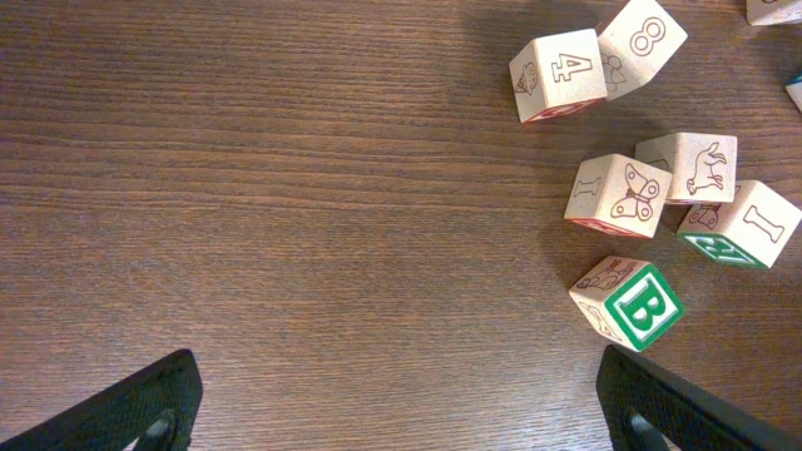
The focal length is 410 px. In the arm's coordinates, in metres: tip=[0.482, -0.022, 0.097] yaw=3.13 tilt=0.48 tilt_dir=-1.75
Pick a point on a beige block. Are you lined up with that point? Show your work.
Beige block: at (642, 36)
Spot straight below the gripper: (382, 298)
Offset right in the image: about 0.111 m
Offset up in the image: about 0.118 m
Image right, in the arm's axes = (cos(yaw), sin(yaw)) = (cos(3.13), sin(3.13)) = (-1.000, 0.012)
Image up, in the arm's axes = (-sin(yaw), cos(yaw)) = (-0.012, -1.000)
Move = offset right * image right + offset up * image up = 0.111 * (-1.000, 0.012) + 0.118 * (-0.012, -1.000) = (-0.112, -0.117) m
Goal = tip + move = (0.482, -0.022) + (-0.112, -0.117) = (0.370, -0.139) m
Length of the move = sqrt((-0.112)^2 + (-0.117)^2) = 0.162 m
Lined up (within 0.02 m)? 0.162 >= 0.02, so no
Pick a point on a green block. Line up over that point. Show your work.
Green block: at (644, 307)
Spot straight below the gripper: (382, 298)
Offset right in the image: about 0.115 m
Offset up in the image: about -0.001 m
Image right, in the arm's axes = (cos(yaw), sin(yaw)) = (cos(3.13), sin(3.13)) = (-1.000, 0.012)
Image up, in the arm's axes = (-sin(yaw), cos(yaw)) = (-0.012, -1.000)
Move = offset right * image right + offset up * image up = 0.115 * (-1.000, 0.012) + (-0.001) * (-0.012, -1.000) = (-0.115, 0.002) m
Goal = tip + move = (0.482, -0.022) + (-0.115, 0.002) = (0.367, -0.020) m
Length of the move = sqrt((-0.115)^2 + 0.002^2) = 0.115 m
Lined up already (within 0.02 m)? 0.115 >= 0.02, so no
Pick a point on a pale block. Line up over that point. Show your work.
Pale block: at (739, 232)
Spot straight below the gripper: (382, 298)
Offset right in the image: about 0.162 m
Offset up in the image: about 0.033 m
Image right, in the arm's axes = (cos(yaw), sin(yaw)) = (cos(3.13), sin(3.13)) = (-1.000, 0.012)
Image up, in the arm's axes = (-sin(yaw), cos(yaw)) = (-0.012, -1.000)
Move = offset right * image right + offset up * image up = 0.162 * (-1.000, 0.012) + 0.033 * (-0.012, -1.000) = (-0.162, -0.031) m
Goal = tip + move = (0.482, -0.022) + (-0.162, -0.031) = (0.320, -0.053) m
Length of the move = sqrt((-0.162)^2 + (-0.031)^2) = 0.165 m
Lined up already (within 0.02 m)? 0.165 >= 0.02, so no
